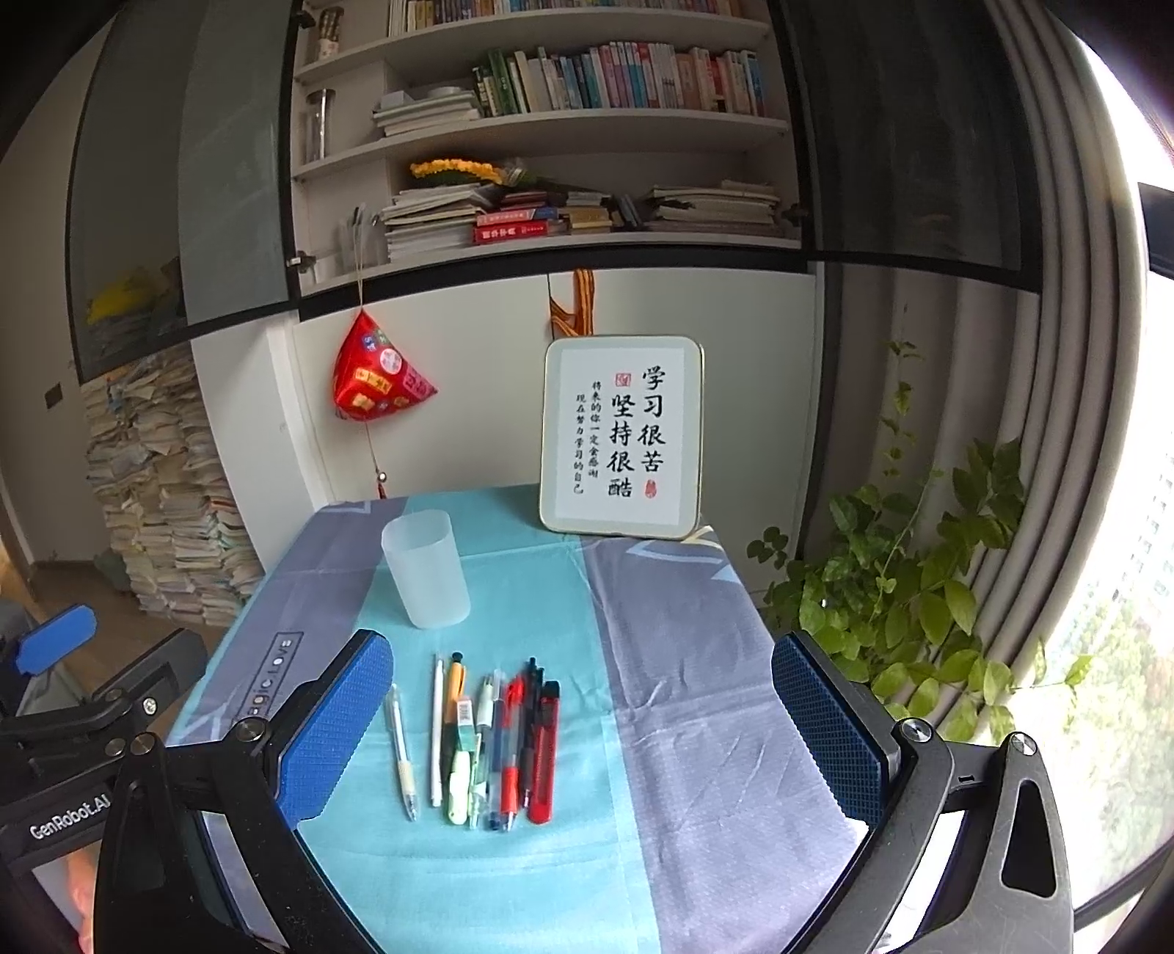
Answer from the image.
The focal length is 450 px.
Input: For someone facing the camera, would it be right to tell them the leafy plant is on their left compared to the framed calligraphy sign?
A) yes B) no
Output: A
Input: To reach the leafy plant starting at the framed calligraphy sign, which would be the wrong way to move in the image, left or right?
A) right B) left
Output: B
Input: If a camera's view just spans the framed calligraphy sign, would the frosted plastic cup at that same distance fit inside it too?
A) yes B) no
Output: A
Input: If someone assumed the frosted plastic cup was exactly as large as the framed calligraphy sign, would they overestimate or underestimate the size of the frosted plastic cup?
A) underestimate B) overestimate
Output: B
